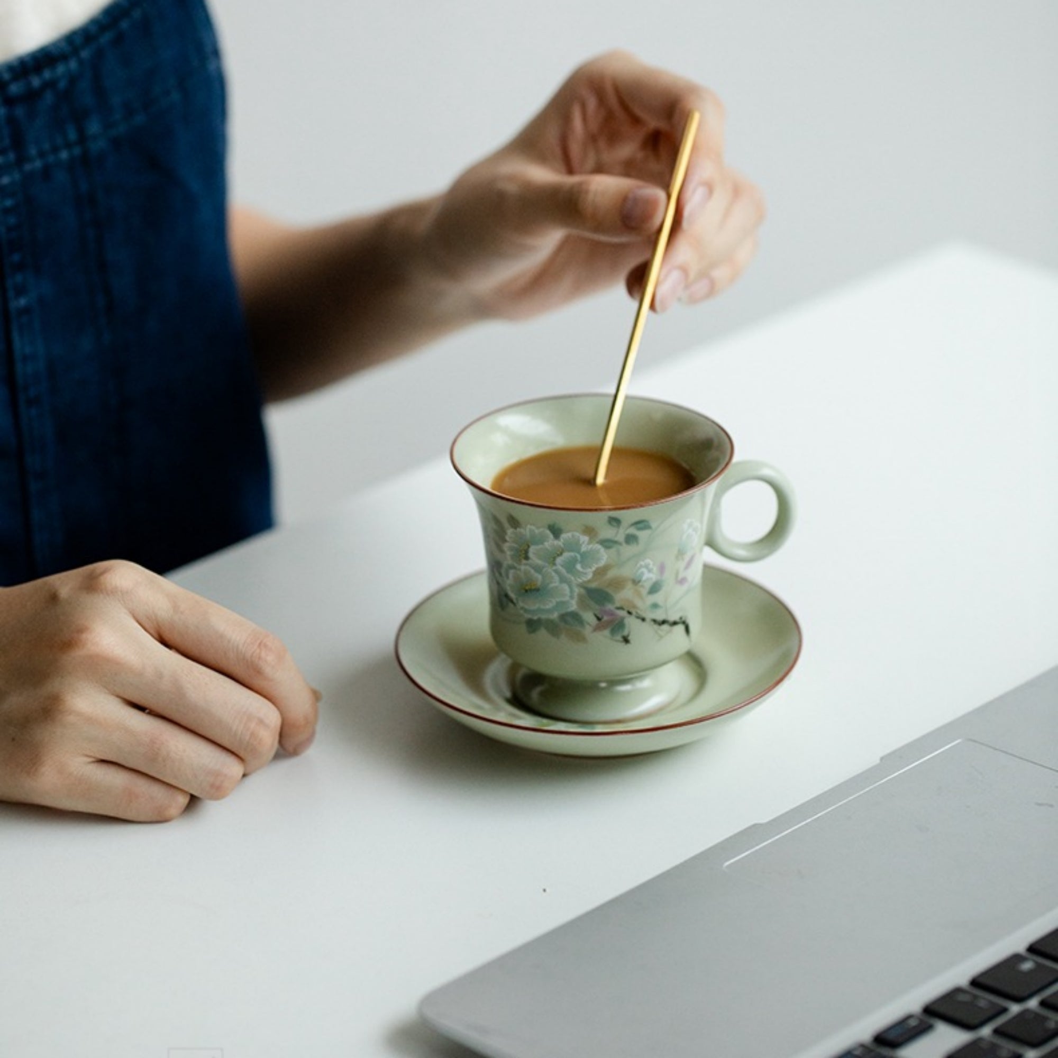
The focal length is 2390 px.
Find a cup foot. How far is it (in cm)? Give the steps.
Location: (608, 692)
Opposite edges: (515, 700), (701, 685)
Size in the image = sqrt((701 - 515)**2 + (700 - 685)**2) = 187 px
Actual size ~ 5.8 cm
Depth = focal length * actual size / size in the image = 2390 * 5.8 / 187 = 74.1 cm
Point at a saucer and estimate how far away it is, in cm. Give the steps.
Location: (484, 673)
Opposite edges: (405, 673), (795, 660)
Size in the image = sqrt((795 - 405)**2 + (673 - 660)**2) = 390 px
Actual size ~ 12.2 cm
Depth = focal length * actual size / size in the image = 2390 * 12.2 / 390 = 74.8 cm
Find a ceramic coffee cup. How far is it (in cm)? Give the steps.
Location: (606, 558)
Opposite edges: (581, 720), (631, 397)
Size in the image = sqrt((631 - 581)**2 + (720 - 397)**2) = 327 px
Actual size ~ 9.9 cm
Depth = focal length * actual size / size in the image = 2390 * 9.9 / 327 = 72.4 cm
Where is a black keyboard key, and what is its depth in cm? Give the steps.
Location: (965, 1008)
Opposite edges: (927, 1006), (1006, 1010)
Size in the image = sqrt((1006 - 927)**2 + (1010 - 1006)**2) = 79 px
Actual size ~ 1.9 cm
Depth = focal length * actual size / size in the image = 2390 * 1.9 / 79 = 57.5 cm
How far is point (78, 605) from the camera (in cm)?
70.6
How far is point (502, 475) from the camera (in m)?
0.743
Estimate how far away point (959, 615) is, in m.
0.796
